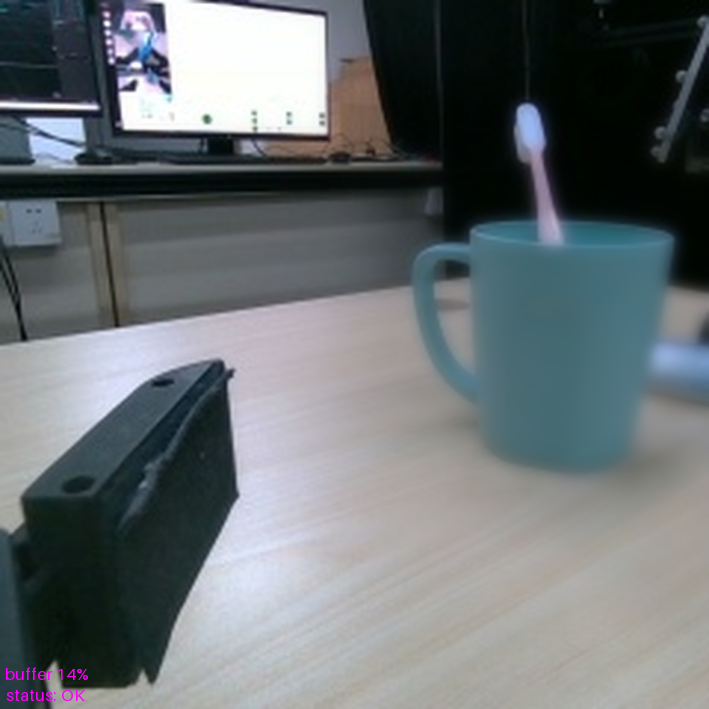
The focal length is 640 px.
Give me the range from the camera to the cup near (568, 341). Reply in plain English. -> 257 mm from the camera.
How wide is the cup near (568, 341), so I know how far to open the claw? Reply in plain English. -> 111 mm or so.
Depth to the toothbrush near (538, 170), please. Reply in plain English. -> 323 mm.
